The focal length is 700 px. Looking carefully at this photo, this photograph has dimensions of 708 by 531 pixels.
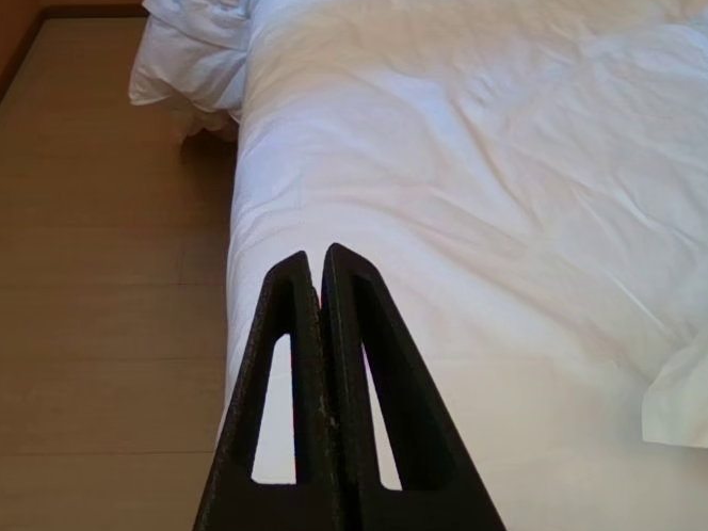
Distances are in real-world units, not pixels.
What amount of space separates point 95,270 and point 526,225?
1.053 metres

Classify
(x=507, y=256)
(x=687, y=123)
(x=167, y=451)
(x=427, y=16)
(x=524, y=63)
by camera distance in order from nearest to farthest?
(x=507, y=256) < (x=687, y=123) < (x=524, y=63) < (x=427, y=16) < (x=167, y=451)

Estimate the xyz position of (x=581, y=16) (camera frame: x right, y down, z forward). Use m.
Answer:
(0.296, -0.331, 0.985)

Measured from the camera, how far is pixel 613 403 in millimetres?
471

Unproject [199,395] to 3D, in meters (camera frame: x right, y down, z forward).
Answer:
(-0.276, 0.229, 1.191)

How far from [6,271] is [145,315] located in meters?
0.340

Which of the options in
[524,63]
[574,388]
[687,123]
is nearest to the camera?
[574,388]

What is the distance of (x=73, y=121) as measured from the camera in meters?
1.839

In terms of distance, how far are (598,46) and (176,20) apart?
672 mm

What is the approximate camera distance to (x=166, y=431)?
1.126m

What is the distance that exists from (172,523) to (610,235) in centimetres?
75.3

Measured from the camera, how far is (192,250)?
1.477 m

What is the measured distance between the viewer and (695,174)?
0.696 meters

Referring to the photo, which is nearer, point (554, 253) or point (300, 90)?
point (554, 253)

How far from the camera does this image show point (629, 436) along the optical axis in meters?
0.455

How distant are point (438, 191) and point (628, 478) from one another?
29.7 centimetres

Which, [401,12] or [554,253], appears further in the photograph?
[401,12]

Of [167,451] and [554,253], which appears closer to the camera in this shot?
[554,253]

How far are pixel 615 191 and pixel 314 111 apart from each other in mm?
308

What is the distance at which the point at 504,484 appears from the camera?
16.85 inches

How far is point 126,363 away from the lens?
122.7 centimetres

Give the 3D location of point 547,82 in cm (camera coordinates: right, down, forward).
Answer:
(21.1, -20.4, 82.0)

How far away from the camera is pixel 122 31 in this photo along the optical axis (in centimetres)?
228.6
